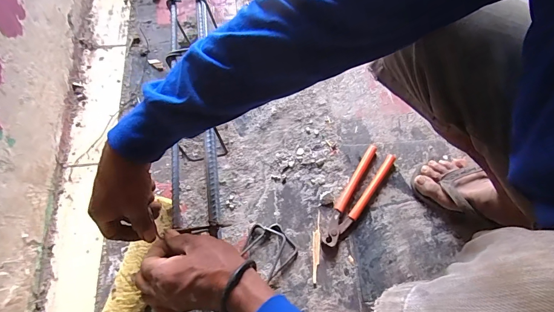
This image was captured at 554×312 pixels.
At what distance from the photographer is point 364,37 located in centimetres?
30.2

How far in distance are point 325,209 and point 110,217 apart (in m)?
0.390

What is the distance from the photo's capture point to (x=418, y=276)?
0.603 m

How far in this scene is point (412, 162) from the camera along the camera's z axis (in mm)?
695

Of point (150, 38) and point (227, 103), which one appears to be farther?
point (150, 38)

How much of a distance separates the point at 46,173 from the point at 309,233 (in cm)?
51.4

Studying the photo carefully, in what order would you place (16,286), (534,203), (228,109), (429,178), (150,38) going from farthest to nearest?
1. (150,38)
2. (429,178)
3. (16,286)
4. (228,109)
5. (534,203)

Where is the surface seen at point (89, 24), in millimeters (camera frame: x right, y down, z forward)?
(-470, -330, 843)

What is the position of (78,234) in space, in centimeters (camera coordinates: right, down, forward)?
(-37.6, 14.9, 63.5)

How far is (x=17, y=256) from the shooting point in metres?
0.548

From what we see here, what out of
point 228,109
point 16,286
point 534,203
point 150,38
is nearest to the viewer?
point 534,203

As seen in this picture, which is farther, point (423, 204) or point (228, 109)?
point (423, 204)

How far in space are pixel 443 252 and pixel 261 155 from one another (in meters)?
0.390

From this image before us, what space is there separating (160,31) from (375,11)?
2.278 ft

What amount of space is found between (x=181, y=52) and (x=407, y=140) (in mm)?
487

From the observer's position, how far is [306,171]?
679 millimetres

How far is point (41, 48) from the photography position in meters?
0.659

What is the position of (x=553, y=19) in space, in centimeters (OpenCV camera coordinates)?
(18.3, -9.0, 22.3)

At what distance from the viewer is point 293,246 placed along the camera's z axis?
61.9 centimetres

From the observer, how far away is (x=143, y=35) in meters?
0.821

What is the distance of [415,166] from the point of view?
0.691 m

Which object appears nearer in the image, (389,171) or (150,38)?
(389,171)

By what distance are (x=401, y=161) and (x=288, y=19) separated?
479 millimetres
